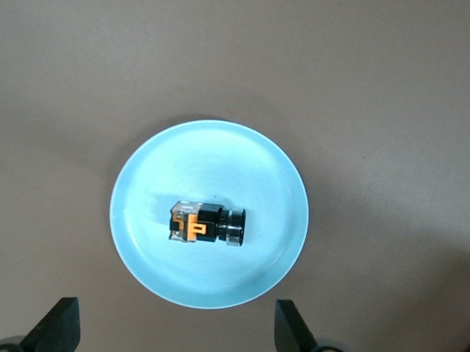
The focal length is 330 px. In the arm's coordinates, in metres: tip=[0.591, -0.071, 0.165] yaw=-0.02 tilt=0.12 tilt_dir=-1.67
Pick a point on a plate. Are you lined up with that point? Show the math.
Plate: pixel (204, 162)
Where the gripper would land: (187, 230)
Error right in the picture ≈ 0.015 m
Error up in the picture ≈ 0.056 m
Picture right, in the arm's axes = (cos(yaw), sin(yaw)) = (cos(-0.02), sin(-0.02)) = (1.000, -0.020)
Picture up, in the arm's axes = (-sin(yaw), cos(yaw)) = (0.020, 1.000)
Move = error right × picture right + error up × picture up = 0.015 × (1.000, -0.020) + 0.056 × (0.020, 1.000) = (0.016, 0.056) m
New position = tip + move = (0.591, -0.071) + (0.016, 0.056) = (0.607, -0.015) m
Distance to move = √(0.016² + 0.056²) = 0.058 m
Lined up (within 0.02 m)? 0.058 ≥ 0.02, so no
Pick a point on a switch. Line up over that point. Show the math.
Switch: pixel (205, 226)
Where the gripper would land: (187, 230)
Error right in the picture ≈ 0.016 m
Error up in the picture ≈ 0.004 m
Picture right, in the arm's axes = (cos(yaw), sin(yaw)) = (cos(-0.02), sin(-0.02)) = (1.000, -0.020)
Picture up, in the arm's axes = (-sin(yaw), cos(yaw)) = (0.020, 1.000)
Move = error right × picture right + error up × picture up = 0.016 × (1.000, -0.020) + 0.004 × (0.020, 1.000) = (0.016, 0.004) m
New position = tip + move = (0.591, -0.071) + (0.016, 0.004) = (0.607, -0.067) m
Distance to move = √(0.016² + 0.004²) = 0.016 m
Lined up to begin with (within 0.02 m)? 0.016 < 0.02, so yes
